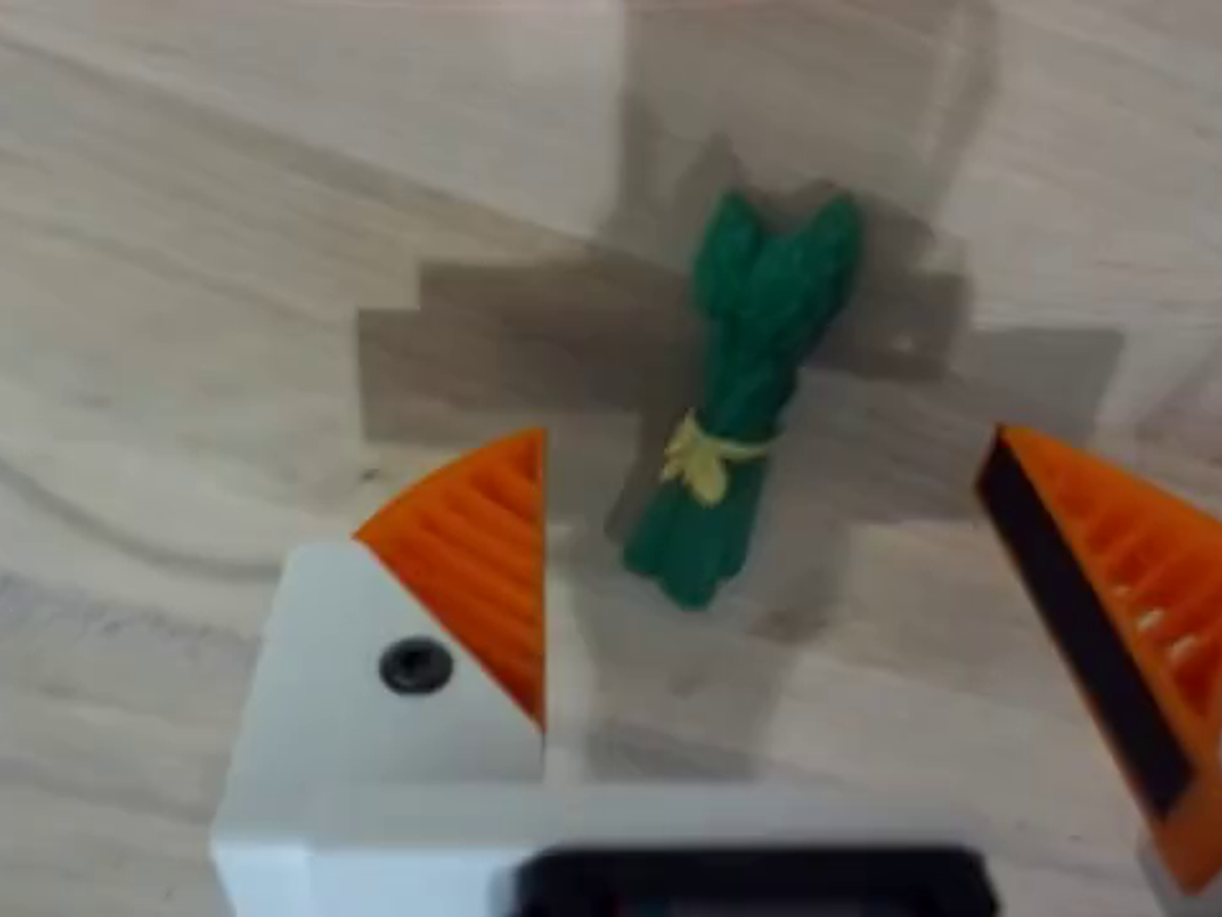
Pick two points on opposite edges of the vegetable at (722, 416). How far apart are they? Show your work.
True span ≈ 9.1 cm
Edge pixels: (662, 586), (789, 231)
Span in pixels = √((789 − 662)² + (586 − 231)²) = 377 px
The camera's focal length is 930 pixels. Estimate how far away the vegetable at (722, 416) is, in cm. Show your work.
Depth = focal length × true span / span in pixels = 930 × 9.1 / 377 = 22.4 cm
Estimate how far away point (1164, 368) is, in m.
0.225
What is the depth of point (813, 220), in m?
0.201
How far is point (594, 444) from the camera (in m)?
0.231
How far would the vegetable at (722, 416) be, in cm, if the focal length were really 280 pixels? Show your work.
Depth = focal length × true span / span in pixels = 280 × 9.1 / 377 = 6.8 cm
